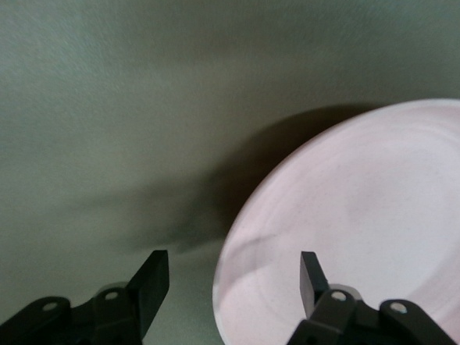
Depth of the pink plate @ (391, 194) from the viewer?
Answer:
7.0 inches
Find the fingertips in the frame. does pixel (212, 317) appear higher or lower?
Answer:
lower
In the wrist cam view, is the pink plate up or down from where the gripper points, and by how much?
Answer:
up 1.6 inches
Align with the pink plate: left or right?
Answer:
right
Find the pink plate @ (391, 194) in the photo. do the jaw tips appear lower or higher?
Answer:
lower
